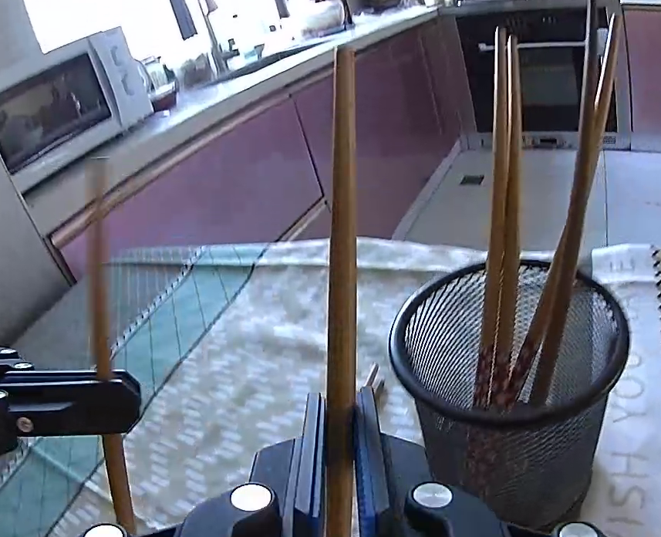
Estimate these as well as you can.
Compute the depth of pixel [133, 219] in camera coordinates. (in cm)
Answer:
Approx. 78.2 centimeters
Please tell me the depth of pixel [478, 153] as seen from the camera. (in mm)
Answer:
Approx. 2356 millimeters
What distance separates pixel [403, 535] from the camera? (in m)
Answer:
Approx. 0.072 meters
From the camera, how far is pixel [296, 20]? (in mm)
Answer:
Approx. 1954 millimeters
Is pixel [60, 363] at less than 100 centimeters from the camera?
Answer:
Yes
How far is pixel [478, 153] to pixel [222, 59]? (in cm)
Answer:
Approx. 141.4 centimeters
